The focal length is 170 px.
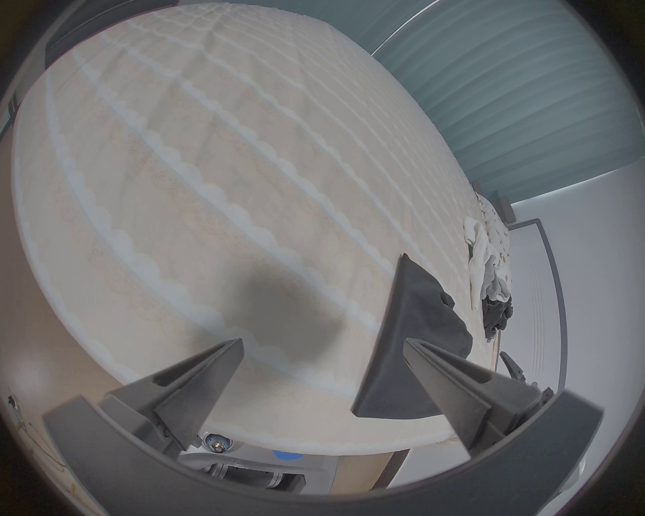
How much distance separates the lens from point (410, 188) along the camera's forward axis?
0.313 metres

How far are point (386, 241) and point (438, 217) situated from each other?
251 mm

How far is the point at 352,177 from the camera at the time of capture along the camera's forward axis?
22.1 cm

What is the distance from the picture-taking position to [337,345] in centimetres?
15.8

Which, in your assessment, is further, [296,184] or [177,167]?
[296,184]

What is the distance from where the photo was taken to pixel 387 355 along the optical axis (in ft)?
0.564

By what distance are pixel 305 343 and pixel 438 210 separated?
43.4 centimetres

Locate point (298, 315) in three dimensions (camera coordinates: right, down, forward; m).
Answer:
(-0.020, 0.049, 0.144)

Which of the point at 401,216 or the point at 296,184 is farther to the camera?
the point at 401,216

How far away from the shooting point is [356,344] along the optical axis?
0.170 m

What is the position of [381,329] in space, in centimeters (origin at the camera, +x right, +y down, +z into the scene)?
(7.1, 8.5, 19.5)

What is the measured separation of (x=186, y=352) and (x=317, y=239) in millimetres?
145

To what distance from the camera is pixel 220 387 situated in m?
0.065

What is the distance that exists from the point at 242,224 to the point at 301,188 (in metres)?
0.075

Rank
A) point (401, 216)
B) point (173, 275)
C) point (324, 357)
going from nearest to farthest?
point (173, 275) < point (324, 357) < point (401, 216)

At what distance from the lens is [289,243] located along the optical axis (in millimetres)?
154

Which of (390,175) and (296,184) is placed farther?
(390,175)

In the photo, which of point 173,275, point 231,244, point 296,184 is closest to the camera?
point 173,275

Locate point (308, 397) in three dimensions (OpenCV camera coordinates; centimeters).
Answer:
(-1.1, 12.4, 13.0)

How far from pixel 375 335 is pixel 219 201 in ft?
0.682

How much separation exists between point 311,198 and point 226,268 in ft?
0.356

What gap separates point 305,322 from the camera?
14.6cm

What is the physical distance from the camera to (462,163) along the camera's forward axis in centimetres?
111.6
